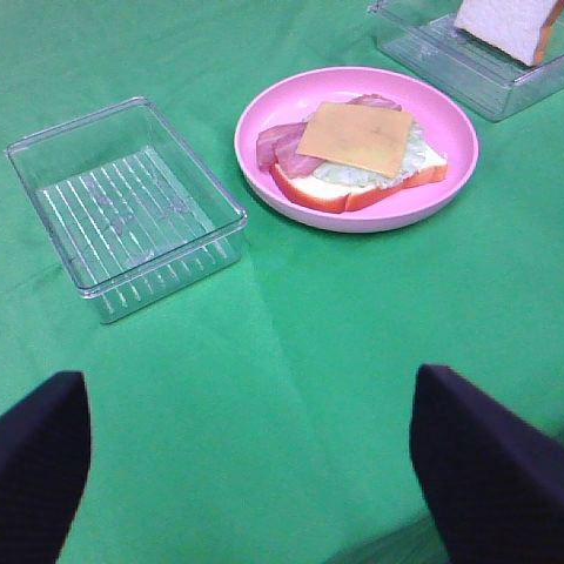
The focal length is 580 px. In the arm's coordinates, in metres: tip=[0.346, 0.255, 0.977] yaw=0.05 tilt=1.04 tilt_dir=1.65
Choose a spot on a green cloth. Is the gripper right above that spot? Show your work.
Green cloth: pixel (252, 396)
Spot straight below the gripper: below the image
Error right in the image ≈ -0.004 m
Error up in the image ≈ 0.118 m
Image right, in the arm's axes = (cos(yaw), sin(yaw)) = (cos(0.05), sin(0.05)) = (0.999, 0.050)
Image up, in the arm's axes = (-sin(yaw), cos(yaw)) = (-0.050, 0.999)
Move = error right * image right + error up * image up = -0.004 * (0.999, 0.050) + 0.118 * (-0.050, 0.999) = (-0.010, 0.118) m
New position = tip + move = (0.346, 0.255) + (-0.010, 0.118) = (0.336, 0.373) m
Length of the move = sqrt((-0.010)^2 + 0.118^2) = 0.118 m
Lined up (within 0.02 m)? 0.118 >= 0.02, so no
